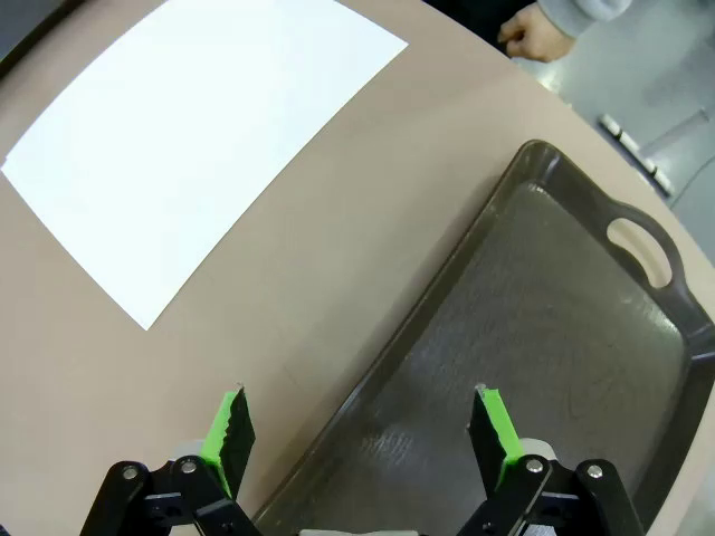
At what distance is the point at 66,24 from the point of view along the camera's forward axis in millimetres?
261

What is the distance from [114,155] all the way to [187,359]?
0.159 m

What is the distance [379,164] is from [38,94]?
0.311 m

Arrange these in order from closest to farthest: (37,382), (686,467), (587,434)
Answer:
(37,382) < (587,434) < (686,467)

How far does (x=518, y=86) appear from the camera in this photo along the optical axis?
31.3 centimetres

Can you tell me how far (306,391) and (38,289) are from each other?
0.209 metres

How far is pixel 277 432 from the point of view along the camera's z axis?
0.237 meters

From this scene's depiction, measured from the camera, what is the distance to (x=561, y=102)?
31.9 centimetres

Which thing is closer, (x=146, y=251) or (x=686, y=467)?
(x=146, y=251)

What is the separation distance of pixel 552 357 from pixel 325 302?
0.547 feet

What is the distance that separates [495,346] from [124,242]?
0.858 ft

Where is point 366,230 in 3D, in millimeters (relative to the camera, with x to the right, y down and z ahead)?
(4, -32, 268)

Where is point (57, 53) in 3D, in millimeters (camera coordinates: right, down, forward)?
(-283, -211, 255)

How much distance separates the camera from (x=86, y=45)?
260mm

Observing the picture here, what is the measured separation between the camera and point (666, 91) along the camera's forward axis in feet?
5.547

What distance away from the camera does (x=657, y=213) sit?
31.7 centimetres

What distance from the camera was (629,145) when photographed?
146.7 centimetres

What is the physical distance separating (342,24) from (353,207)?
0.172m

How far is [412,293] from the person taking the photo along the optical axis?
26.4cm

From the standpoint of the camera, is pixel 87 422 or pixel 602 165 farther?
pixel 602 165

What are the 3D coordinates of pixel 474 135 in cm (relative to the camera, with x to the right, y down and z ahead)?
(8.9, -11.2, 29.5)

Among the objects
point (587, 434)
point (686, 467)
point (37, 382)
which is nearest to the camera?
point (37, 382)

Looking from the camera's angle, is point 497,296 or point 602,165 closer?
point 497,296
